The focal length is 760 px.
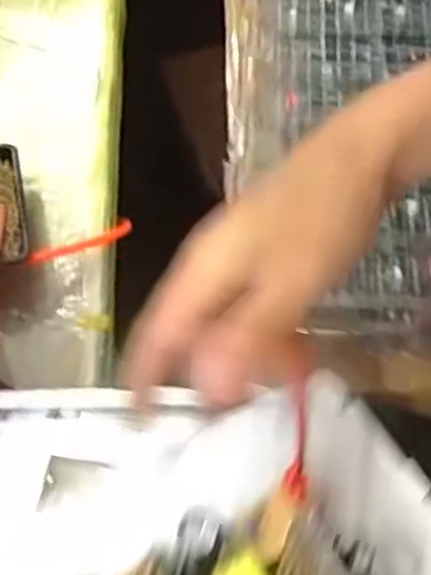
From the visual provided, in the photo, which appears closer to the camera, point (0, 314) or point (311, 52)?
point (311, 52)

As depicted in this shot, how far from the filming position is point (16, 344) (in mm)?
679

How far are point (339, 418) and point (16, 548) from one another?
140 mm

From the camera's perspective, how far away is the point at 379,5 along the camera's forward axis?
0.595 metres

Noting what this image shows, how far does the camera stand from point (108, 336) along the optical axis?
0.686m

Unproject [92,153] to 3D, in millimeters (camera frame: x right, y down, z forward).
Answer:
(-120, -133, 740)

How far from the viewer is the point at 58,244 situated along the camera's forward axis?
70.2cm

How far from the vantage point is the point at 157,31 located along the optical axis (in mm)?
1251

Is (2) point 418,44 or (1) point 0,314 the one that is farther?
(1) point 0,314

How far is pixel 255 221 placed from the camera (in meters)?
0.317

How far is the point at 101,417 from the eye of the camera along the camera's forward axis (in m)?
0.512

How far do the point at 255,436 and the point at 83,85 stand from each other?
1.684 feet

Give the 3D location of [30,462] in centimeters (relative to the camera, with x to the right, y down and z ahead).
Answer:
(-11.4, 10.6, 50.1)

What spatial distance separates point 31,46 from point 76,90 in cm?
7.7

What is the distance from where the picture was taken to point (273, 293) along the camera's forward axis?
0.287 m

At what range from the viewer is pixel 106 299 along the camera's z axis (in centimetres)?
69.7

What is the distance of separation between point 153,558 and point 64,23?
2.093 feet

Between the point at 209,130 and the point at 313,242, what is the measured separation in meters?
1.105

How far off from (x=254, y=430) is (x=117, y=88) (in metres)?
0.504

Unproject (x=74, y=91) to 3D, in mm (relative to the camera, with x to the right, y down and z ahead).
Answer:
(-144, -201, 762)
